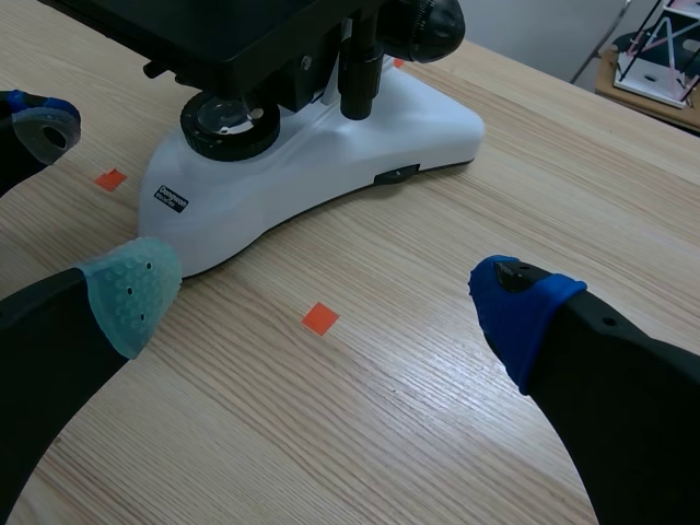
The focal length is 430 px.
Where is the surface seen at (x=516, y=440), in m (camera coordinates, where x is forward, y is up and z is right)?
(0.273, -0.116, 0.103)

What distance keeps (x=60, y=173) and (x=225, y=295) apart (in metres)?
0.19

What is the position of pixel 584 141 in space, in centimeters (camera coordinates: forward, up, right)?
(42.9, 12.0, 23.0)

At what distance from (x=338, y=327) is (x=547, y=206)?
0.22 metres

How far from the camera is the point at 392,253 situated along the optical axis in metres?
0.34

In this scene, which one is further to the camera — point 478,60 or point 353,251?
point 478,60

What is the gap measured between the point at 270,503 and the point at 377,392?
0.299 feet

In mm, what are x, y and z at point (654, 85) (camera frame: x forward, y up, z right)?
(971, 402, 685)

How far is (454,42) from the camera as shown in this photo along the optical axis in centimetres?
26.6

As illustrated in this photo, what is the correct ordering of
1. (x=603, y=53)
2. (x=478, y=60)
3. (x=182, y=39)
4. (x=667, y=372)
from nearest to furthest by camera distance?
1. (x=667, y=372)
2. (x=182, y=39)
3. (x=478, y=60)
4. (x=603, y=53)

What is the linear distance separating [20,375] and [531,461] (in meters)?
0.28

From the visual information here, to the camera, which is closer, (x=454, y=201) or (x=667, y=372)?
(x=667, y=372)

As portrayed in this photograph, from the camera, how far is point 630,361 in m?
0.07

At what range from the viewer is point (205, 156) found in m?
0.28

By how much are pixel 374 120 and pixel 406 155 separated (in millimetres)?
39

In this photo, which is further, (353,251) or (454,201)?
(454,201)

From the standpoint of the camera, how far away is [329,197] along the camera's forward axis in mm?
341

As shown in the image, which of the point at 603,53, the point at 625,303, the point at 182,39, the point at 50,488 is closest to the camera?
the point at 182,39

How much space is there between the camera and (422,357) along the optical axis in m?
0.30

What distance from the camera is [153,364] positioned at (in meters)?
0.28

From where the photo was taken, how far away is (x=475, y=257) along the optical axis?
345mm

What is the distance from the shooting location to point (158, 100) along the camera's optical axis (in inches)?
16.16

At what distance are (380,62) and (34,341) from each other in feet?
0.81
